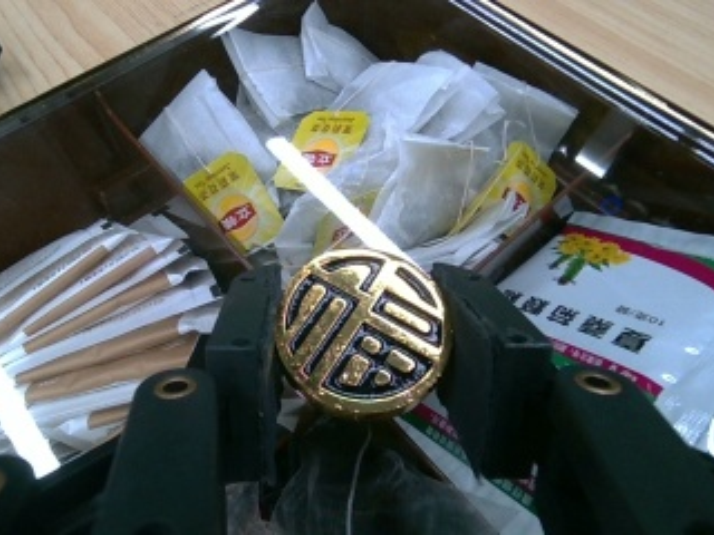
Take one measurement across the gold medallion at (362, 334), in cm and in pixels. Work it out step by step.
Actual size ≈ 3.1 cm
Edges: (362, 250), (362, 417)
Size in pixels = 417 − 250 = 167 px
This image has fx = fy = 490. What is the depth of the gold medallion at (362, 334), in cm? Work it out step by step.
Depth = focal length × actual size ÷ size in pixels = 490 × 3.1 ÷ 167 = 9.1 cm
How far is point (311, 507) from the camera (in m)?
0.101
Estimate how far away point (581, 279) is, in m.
0.146
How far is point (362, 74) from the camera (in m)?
0.178
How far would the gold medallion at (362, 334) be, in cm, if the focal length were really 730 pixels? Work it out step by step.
Depth = focal length × actual size ÷ size in pixels = 730 × 3.1 ÷ 167 = 13.6 cm
